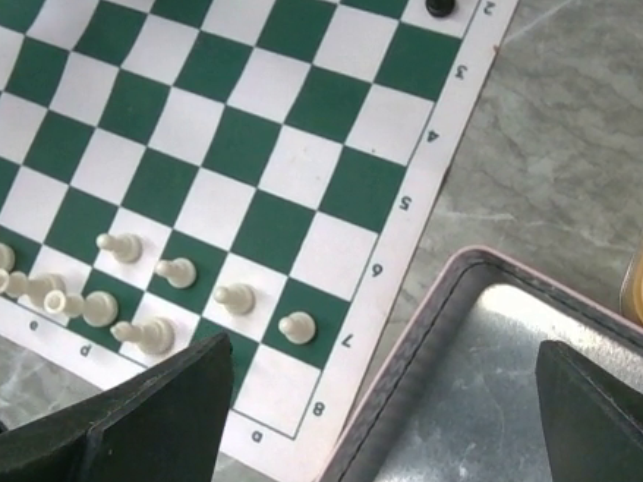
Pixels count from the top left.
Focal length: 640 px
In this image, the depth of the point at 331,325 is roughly 0.321 m.
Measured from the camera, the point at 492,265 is 0.299 m away.
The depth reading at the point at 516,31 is 0.322 m.
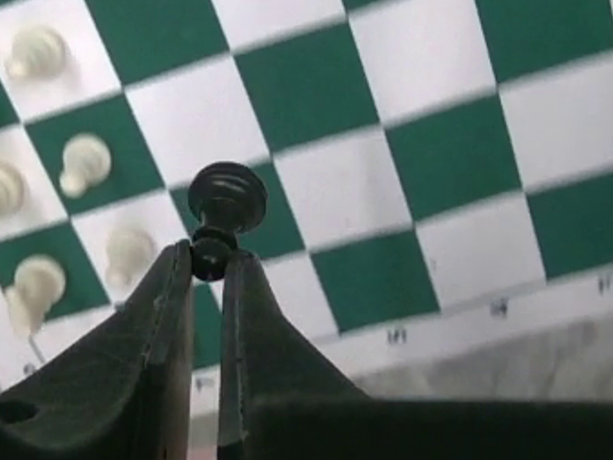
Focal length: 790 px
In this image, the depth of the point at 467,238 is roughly 0.270 m.
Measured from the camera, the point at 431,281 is 0.278 m away.
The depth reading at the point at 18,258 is 0.274 m.
